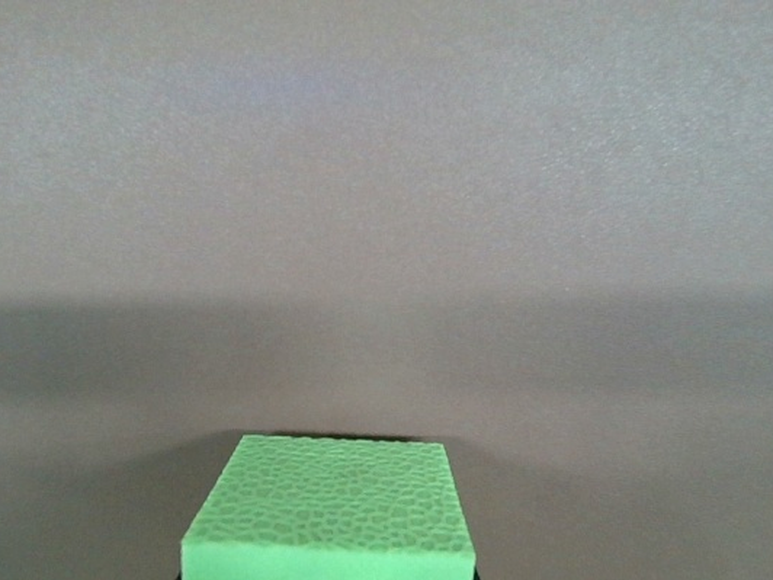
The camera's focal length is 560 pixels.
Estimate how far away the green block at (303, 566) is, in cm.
10.8
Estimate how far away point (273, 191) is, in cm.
16.7
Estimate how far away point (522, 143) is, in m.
0.164
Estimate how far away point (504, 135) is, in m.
0.163
